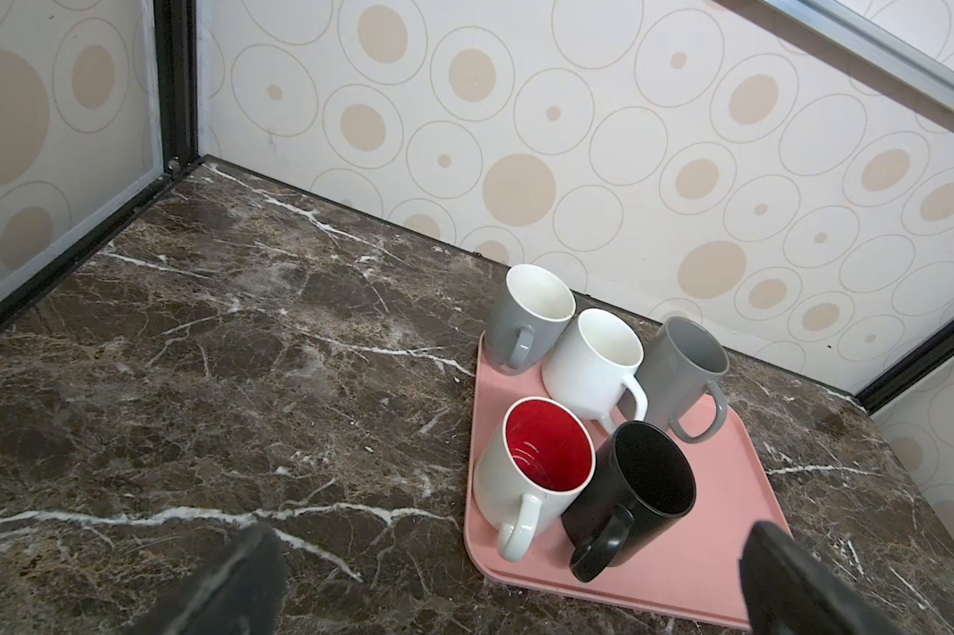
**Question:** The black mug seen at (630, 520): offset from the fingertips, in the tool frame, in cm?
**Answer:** Right by 9.8 centimetres / down by 22.2 centimetres / forward by 18.2 centimetres

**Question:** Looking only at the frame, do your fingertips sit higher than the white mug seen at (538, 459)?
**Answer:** No

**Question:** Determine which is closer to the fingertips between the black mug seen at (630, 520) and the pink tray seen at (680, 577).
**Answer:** The black mug

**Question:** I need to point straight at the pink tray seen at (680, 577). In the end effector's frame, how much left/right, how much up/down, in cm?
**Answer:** Right by 16.6 centimetres / down by 33.2 centimetres

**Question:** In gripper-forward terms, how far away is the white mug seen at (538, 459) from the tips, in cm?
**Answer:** Approximately 25.6 centimetres

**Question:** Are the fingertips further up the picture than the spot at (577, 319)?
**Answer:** No

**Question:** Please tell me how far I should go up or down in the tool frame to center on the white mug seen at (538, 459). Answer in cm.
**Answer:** Down by 23.7 centimetres

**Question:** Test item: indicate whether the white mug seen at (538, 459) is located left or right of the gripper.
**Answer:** Right

